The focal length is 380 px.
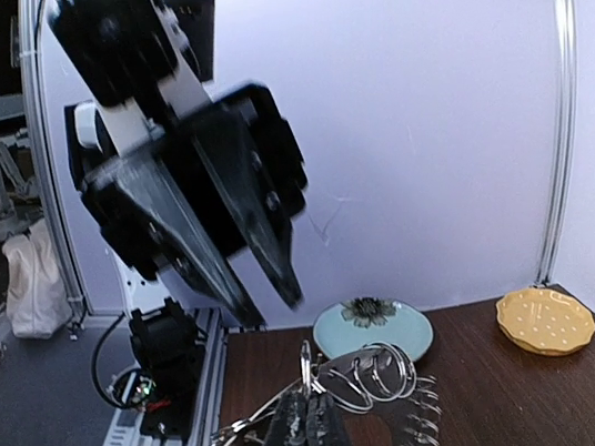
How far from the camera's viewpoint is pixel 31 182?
1007 mm

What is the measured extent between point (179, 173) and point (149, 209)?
0.093 feet

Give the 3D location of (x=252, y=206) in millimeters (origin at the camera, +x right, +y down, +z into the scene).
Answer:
(-15, -5, 122)

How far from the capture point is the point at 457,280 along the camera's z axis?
2.415ft

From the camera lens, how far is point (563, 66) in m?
0.587

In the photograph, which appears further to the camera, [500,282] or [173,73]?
[500,282]

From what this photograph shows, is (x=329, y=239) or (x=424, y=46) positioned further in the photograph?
(x=329, y=239)

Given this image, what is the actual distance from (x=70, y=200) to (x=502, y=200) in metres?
0.840

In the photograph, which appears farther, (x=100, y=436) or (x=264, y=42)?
(x=264, y=42)

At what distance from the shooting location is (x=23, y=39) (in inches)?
19.05

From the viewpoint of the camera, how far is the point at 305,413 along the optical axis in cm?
8.3

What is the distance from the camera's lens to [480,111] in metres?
0.620

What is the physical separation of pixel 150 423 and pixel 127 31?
0.491 metres

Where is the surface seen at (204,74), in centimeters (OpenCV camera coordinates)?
(-5.7, -9.0, 21.4)

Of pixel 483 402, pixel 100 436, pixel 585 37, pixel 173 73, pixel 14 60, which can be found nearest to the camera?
pixel 173 73

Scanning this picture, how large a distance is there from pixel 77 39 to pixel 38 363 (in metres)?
0.667

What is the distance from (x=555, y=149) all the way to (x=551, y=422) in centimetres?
54.6

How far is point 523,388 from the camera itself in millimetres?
449

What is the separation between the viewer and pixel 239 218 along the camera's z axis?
0.121 meters

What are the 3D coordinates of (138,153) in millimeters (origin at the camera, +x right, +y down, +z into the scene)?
(-69, -29, 151)

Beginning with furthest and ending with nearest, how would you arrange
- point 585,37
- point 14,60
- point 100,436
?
point 14,60
point 585,37
point 100,436

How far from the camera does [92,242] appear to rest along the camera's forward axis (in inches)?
25.48

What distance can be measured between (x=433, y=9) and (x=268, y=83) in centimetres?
31.7
